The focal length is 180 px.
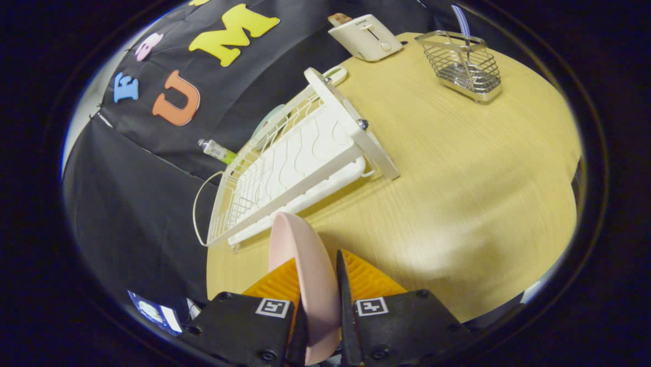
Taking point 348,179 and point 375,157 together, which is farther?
point 348,179

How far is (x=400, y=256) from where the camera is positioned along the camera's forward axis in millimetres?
132

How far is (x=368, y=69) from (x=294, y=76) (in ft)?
1.219

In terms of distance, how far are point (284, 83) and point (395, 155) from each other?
2.244 ft

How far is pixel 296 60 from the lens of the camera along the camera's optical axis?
0.546m

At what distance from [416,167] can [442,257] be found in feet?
0.355

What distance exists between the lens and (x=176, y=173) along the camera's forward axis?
2.476 ft

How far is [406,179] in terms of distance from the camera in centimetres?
16.9

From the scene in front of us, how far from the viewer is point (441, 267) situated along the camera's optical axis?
0.101m

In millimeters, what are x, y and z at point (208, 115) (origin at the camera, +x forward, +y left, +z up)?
(670, 582, 388)

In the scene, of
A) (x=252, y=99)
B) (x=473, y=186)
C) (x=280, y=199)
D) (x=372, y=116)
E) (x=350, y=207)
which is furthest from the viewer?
(x=252, y=99)

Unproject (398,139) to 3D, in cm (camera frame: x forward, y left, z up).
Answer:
(20.3, -9.2, 6.3)

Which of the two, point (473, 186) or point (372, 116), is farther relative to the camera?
point (372, 116)

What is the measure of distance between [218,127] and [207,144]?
0.288m

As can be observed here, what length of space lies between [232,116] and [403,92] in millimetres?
775

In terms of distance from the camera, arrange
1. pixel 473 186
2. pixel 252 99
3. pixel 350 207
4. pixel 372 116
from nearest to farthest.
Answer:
pixel 473 186 → pixel 350 207 → pixel 372 116 → pixel 252 99

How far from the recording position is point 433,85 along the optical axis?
0.203m

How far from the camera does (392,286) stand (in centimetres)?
8.1

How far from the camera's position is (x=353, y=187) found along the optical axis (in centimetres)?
21.5

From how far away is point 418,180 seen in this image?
0.522 feet

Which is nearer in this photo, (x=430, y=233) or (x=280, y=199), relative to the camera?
(x=430, y=233)

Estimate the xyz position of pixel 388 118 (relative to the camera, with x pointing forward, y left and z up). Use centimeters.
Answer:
(23.8, -9.5, 11.2)

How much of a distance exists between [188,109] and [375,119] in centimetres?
89.9
